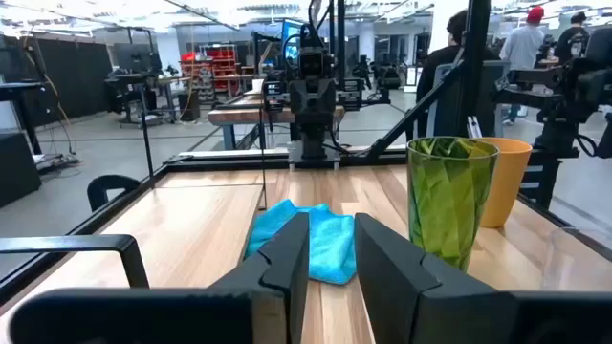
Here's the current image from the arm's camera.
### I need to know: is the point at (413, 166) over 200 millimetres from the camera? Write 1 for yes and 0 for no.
1

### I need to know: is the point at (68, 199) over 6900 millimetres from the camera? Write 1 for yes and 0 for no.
0

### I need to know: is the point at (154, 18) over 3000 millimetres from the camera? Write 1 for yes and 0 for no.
1

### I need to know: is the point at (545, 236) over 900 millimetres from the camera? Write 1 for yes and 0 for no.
0

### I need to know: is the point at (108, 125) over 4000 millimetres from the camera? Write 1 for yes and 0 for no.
1

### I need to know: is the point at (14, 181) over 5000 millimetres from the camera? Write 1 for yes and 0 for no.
0

